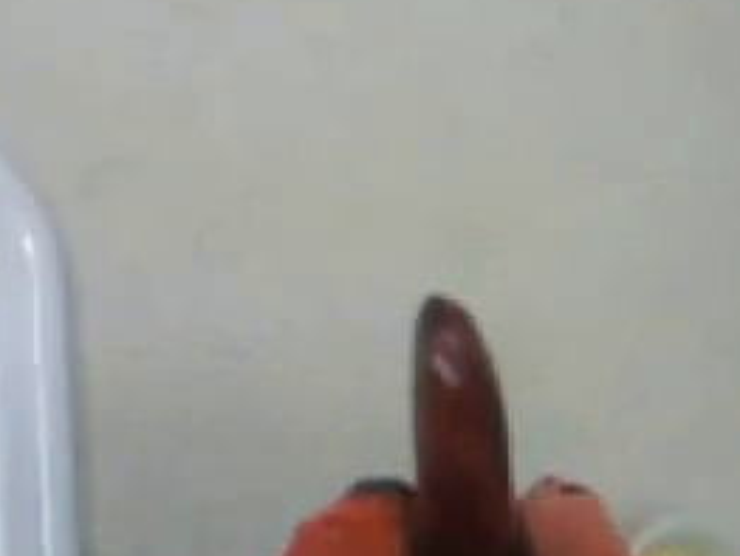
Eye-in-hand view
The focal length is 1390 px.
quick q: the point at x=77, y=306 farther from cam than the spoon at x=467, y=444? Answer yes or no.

yes

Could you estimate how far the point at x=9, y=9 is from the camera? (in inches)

11.9 in

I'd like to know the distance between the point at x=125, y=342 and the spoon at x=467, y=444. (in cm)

20.9 cm

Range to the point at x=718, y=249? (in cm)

51.9 cm

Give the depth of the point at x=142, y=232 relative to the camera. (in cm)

31.6 cm

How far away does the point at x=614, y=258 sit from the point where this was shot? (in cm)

46.2 cm

